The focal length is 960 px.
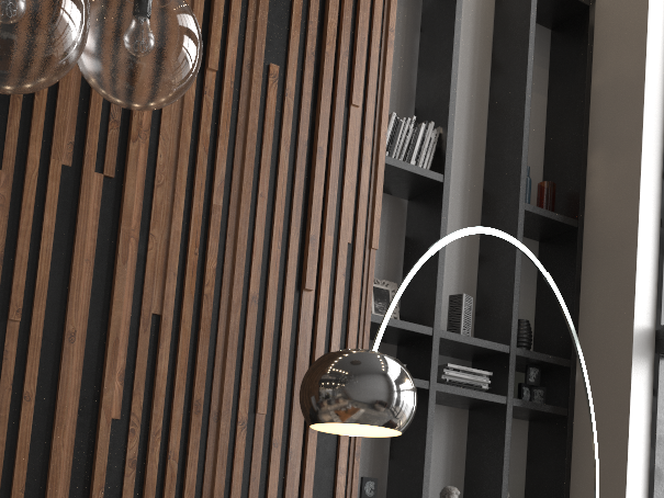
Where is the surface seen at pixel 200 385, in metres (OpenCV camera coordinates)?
(-0.56, 0.57, 4.05)

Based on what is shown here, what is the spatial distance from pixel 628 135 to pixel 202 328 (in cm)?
275

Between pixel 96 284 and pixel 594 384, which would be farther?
pixel 594 384

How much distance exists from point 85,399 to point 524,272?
2908mm

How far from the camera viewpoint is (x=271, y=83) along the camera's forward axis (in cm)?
459

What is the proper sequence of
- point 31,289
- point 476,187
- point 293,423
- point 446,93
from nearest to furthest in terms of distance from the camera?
point 31,289, point 293,423, point 446,93, point 476,187

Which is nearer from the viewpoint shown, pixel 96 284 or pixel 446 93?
pixel 96 284

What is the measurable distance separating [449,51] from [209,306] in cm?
214

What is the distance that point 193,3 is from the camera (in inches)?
176

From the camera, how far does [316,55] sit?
15.6ft

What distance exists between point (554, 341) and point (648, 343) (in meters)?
0.59

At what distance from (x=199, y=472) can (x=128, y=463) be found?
12.0 inches

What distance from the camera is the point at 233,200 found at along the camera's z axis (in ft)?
14.3

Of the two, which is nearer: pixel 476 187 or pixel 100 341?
pixel 100 341

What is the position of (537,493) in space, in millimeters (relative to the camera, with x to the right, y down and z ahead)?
(1172, 1372, 5303)

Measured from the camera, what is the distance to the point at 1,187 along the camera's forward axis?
12.7ft

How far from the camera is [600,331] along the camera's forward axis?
5261mm

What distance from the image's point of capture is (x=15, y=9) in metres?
1.41

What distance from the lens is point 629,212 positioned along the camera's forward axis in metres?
5.32

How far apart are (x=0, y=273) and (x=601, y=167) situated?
11.1 feet

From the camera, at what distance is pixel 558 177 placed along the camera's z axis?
5.87 metres

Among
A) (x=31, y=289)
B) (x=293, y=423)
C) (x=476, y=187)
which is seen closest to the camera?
(x=31, y=289)

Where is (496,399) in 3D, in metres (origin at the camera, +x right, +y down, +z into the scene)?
(0.87, 0.79, 5.03)
